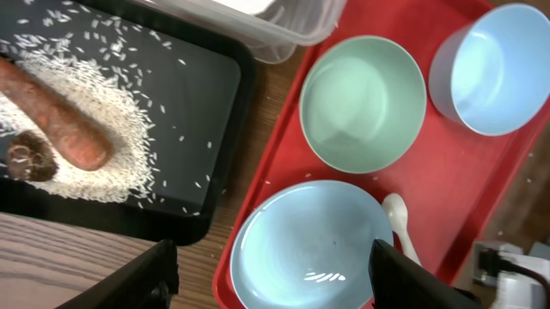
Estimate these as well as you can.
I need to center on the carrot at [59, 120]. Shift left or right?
left
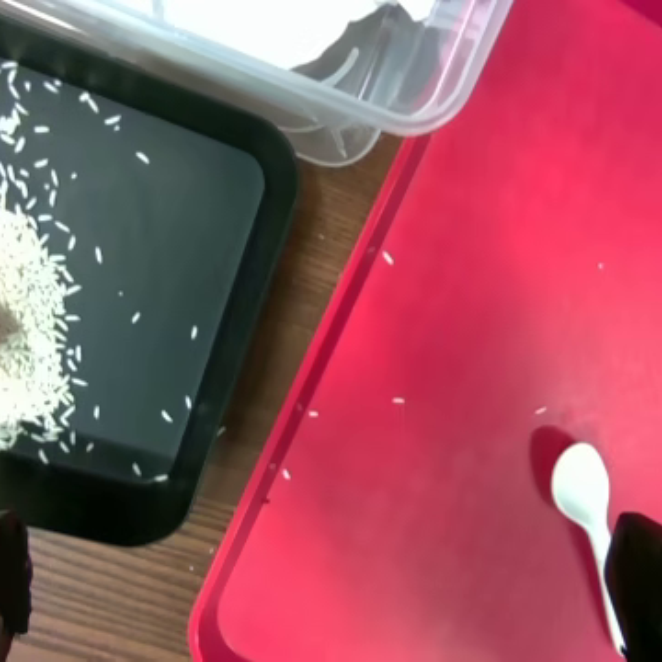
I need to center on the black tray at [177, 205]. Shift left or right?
left
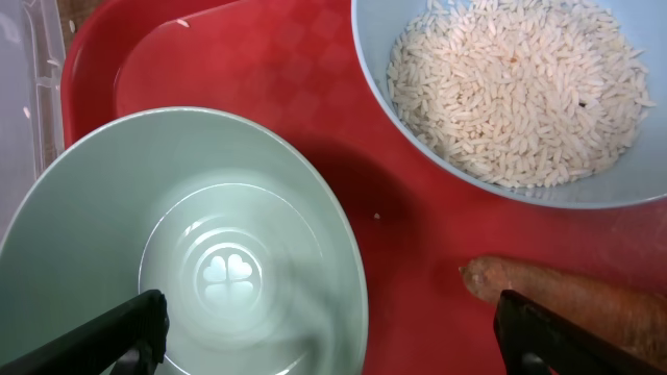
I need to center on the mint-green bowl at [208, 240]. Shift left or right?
left
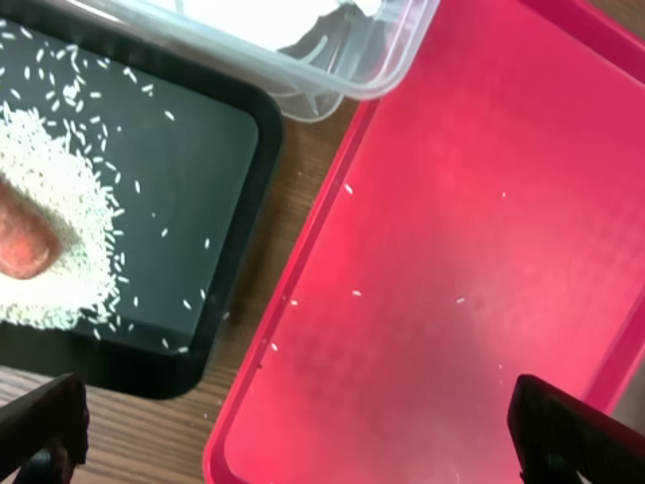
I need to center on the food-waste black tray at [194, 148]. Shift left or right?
left
